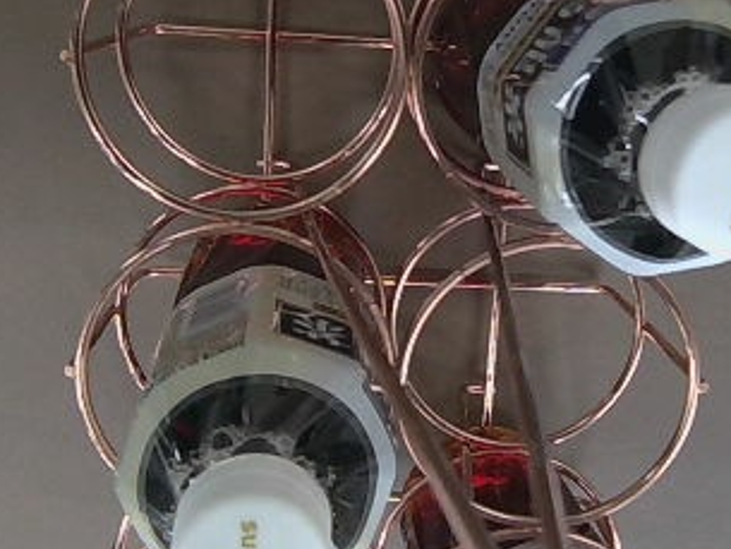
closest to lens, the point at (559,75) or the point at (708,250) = point at (708,250)
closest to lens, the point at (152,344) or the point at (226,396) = point at (226,396)
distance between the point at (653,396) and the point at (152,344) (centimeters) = 19.6
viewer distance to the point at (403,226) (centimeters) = 42.0
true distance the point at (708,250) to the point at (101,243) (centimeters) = 26.4
